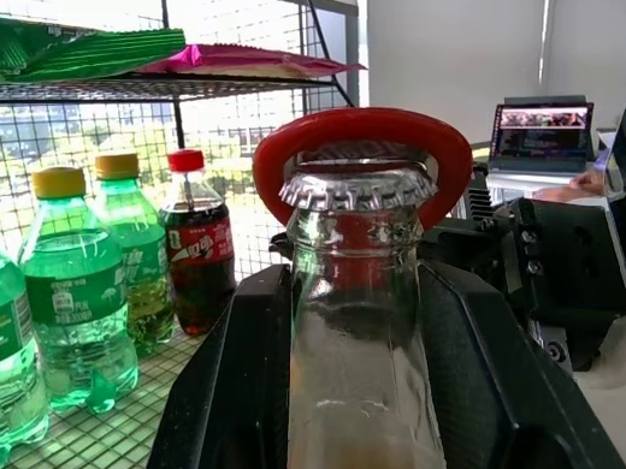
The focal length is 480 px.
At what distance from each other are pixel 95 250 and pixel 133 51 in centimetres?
14.8

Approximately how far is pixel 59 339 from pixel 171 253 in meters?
0.117

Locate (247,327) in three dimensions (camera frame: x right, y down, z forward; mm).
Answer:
(-11, 15, 77)

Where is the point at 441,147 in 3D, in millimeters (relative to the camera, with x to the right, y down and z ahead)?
(24, -17, 90)

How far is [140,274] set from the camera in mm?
356

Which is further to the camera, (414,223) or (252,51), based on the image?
(252,51)

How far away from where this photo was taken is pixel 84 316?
290 millimetres

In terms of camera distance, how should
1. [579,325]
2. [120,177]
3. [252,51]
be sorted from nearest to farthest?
[579,325]
[252,51]
[120,177]

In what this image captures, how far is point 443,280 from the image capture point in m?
0.091

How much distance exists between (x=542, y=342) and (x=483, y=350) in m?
0.081

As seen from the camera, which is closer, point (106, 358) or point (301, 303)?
point (301, 303)

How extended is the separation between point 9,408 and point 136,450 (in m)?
0.073

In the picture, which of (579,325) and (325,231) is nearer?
(325,231)

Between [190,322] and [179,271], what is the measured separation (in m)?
0.049

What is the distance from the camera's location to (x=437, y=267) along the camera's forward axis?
0.328ft

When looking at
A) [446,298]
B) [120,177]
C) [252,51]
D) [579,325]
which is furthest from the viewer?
[120,177]

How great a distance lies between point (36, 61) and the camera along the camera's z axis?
0.169 m

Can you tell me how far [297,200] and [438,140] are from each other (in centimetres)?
2.9

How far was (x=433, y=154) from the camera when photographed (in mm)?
91

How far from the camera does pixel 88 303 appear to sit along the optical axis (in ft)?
0.950

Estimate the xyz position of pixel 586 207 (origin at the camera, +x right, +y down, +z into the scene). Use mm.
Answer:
(87, -9, 150)

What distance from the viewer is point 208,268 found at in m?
0.395

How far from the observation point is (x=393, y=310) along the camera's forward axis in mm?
93
